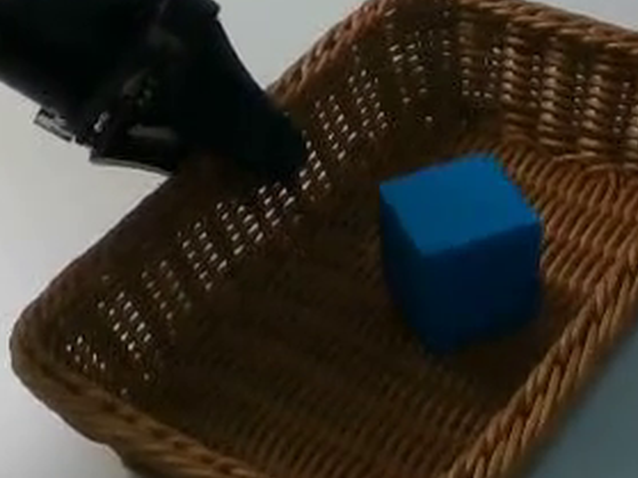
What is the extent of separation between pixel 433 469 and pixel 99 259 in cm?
15.3

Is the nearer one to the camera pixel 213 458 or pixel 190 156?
pixel 213 458

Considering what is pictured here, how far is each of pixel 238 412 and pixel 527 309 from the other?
0.122 m

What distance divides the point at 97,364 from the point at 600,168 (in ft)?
0.795

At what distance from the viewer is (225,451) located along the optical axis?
1.753 ft

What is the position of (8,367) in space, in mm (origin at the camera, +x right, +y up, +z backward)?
(-133, -55, -590)

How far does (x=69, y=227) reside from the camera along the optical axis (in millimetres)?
652

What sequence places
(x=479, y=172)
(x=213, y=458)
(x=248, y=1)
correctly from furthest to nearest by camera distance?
1. (x=248, y=1)
2. (x=479, y=172)
3. (x=213, y=458)

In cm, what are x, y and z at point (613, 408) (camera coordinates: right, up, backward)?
(11.3, -6.5, -54.0)

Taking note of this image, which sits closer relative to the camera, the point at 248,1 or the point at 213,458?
the point at 213,458

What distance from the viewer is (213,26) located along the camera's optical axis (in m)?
0.522

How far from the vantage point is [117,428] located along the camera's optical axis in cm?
48.1

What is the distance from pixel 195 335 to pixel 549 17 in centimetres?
20.8

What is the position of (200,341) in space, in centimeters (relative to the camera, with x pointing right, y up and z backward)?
(-4.9, -4.3, -57.6)

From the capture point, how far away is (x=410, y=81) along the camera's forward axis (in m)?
0.651

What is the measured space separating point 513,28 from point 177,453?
268mm

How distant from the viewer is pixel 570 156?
0.638 meters

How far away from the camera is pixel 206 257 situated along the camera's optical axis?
1.909 feet

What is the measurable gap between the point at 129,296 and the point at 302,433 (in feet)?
0.294

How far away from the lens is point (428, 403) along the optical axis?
54.3cm

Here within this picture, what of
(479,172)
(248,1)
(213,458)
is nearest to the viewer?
(213,458)

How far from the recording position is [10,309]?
2.021 feet
